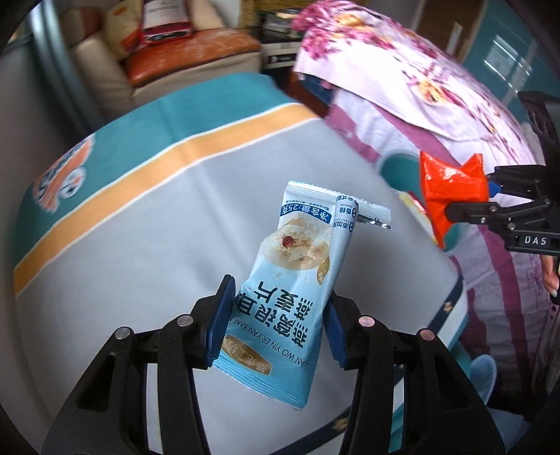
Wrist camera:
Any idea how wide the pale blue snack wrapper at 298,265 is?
4.1 cm
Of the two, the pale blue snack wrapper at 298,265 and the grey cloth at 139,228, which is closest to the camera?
the pale blue snack wrapper
